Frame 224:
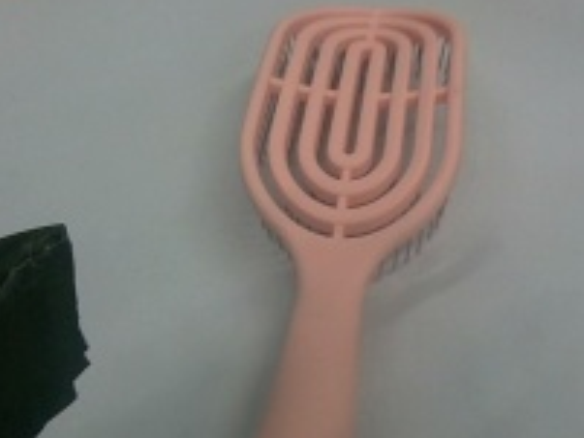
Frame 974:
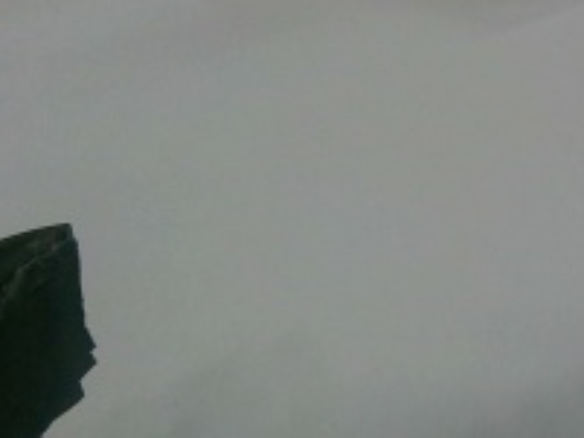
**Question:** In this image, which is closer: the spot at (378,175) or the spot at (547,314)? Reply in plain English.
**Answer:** the spot at (547,314)

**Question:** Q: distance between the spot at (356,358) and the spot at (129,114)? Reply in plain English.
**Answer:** About 153 mm.

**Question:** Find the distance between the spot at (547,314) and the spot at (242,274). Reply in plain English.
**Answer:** Roughly 88 mm in a straight line.

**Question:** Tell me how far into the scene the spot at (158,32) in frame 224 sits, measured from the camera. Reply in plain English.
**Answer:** I'd say 307 mm.

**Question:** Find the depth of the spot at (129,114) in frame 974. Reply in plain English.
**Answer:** Maybe 265 mm.

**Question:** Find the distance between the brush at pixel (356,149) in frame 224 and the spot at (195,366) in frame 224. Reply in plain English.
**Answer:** roughly 88 mm

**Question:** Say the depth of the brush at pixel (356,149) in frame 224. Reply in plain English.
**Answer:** Estimated at 209 mm.

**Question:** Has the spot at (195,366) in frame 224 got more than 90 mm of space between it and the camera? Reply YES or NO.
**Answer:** YES

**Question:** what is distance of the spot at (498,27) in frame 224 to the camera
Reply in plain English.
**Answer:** I'd say 279 mm.

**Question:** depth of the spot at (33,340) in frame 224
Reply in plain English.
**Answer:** It's roughly 79 mm from the lens.

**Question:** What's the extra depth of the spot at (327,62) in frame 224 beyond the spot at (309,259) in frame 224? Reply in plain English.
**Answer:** That's about 34 mm.

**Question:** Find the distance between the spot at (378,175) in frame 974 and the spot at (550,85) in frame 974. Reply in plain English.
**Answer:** They're about 87 mm apart.

